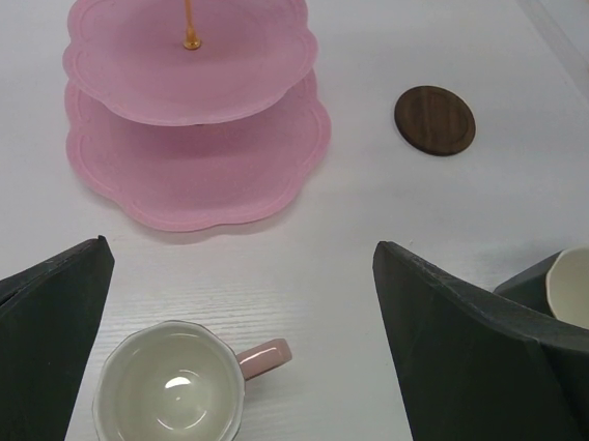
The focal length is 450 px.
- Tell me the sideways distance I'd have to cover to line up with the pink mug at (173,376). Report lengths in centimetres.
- 5.8 centimetres to the left.
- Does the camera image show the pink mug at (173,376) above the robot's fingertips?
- No.
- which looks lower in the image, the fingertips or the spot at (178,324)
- The spot at (178,324) is lower in the image.
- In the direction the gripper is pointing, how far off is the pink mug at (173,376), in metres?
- The pink mug at (173,376): 0.024 metres.
